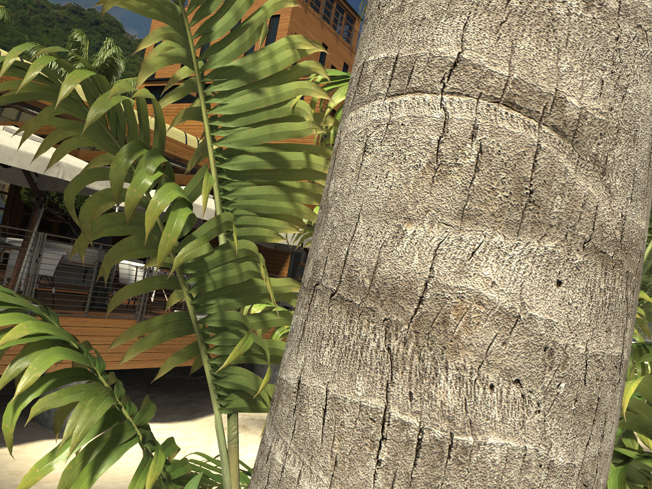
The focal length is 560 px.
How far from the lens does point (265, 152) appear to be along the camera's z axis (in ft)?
6.91

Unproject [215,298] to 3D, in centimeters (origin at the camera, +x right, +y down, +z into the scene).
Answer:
(-39, 23, 201)

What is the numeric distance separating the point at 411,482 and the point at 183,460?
209cm

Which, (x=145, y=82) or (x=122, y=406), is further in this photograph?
(x=145, y=82)

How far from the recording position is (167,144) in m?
11.1

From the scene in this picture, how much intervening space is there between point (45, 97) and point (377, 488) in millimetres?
1727

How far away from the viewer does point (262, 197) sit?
2158mm

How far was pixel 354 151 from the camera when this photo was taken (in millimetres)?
649

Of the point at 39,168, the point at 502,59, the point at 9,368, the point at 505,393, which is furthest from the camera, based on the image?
the point at 39,168

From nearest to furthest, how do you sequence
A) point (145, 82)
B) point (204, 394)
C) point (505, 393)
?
point (505, 393), point (204, 394), point (145, 82)

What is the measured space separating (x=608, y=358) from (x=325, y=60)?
32.3 meters

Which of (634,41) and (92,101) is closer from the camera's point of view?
(634,41)

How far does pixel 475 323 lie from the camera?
0.53m

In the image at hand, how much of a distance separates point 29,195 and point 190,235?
12.5 meters

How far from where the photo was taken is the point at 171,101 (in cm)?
233

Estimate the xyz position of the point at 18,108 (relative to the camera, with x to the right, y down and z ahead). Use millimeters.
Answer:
(-5177, -2105, 9493)

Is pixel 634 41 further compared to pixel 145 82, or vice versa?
pixel 145 82

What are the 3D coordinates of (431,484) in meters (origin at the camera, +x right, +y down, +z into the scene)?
(0.10, 0.23, 0.52)

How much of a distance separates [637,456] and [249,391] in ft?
3.98

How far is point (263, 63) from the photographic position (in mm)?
2027

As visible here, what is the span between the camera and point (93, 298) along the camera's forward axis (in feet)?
27.6

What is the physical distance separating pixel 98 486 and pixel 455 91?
23.2 ft

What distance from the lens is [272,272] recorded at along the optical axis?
53.4 feet
